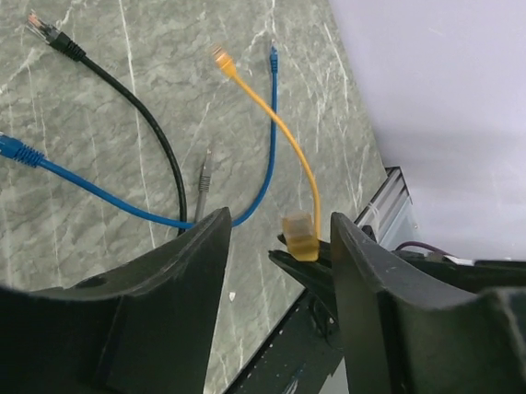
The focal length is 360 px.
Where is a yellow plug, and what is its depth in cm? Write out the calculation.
Location: (301, 239)
Opposite edges: (294, 214), (307, 260)
Size in pixels = sqrt((307 - 294)**2 + (260 - 214)**2) = 48 px
True size ~ 2.3 cm
Distance = focal length * true size / size in pixels = 360 * 2.3 / 48 = 17.2 cm
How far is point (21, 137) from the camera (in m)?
0.26
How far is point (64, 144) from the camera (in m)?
0.28
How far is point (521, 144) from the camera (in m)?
0.60
